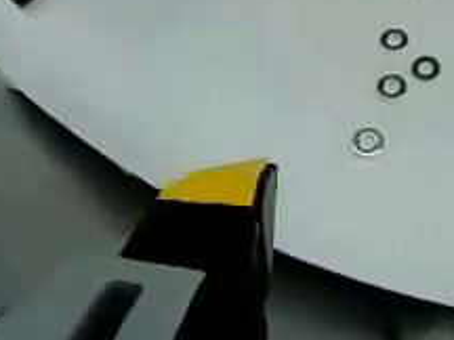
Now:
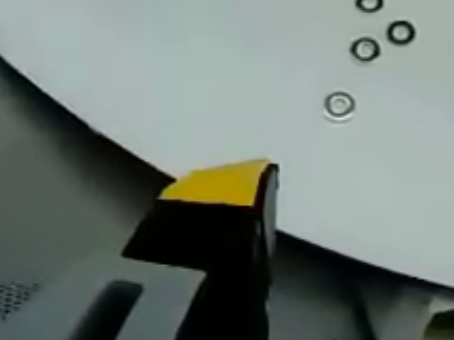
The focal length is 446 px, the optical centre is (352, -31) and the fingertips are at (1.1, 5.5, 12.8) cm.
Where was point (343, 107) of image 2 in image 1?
[372, 143]
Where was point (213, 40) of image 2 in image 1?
[240, 82]
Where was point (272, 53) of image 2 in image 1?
[299, 93]
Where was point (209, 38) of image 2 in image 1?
[236, 80]
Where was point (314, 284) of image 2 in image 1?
[344, 314]
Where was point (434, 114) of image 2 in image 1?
out of view
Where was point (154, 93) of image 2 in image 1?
[183, 134]
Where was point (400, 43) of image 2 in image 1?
[425, 78]
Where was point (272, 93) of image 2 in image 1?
[300, 131]
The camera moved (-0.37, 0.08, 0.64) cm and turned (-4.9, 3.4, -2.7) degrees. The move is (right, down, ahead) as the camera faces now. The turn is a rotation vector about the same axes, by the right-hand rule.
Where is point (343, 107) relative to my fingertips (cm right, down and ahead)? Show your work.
Same point in image 1: (372, 143)
Lens distortion: too large to triangulate
Depth ≈ 26.2 cm
Right of the camera ≈ -0.5 cm
Down from the camera ≈ 8.4 cm
From the fingertips = (right, down, depth) - fingertips = (-0.5, 8.4, 26.2) - (1.1, 5.5, 12.8) = (-1.6, 2.9, 13.4) cm
Between the fingers? no
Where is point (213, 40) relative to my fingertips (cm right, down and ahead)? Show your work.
Same point in image 1: (240, 82)
Lens distortion: small
With the camera's turn undone = (240, 82) rotated by (4.9, -3.4, 2.7) degrees = (209, 38)
Parallax in x = 209 - 213 = -4 px, too small to triangulate
Depth ≈ 30.0 cm
Right of the camera ≈ -9.8 cm
Down from the camera ≈ 5.1 cm
From the fingertips = (right, down, depth) - fingertips = (-9.8, 5.1, 30.0) - (1.1, 5.5, 12.8) = (-10.9, -0.4, 17.2) cm
Between the fingers? no
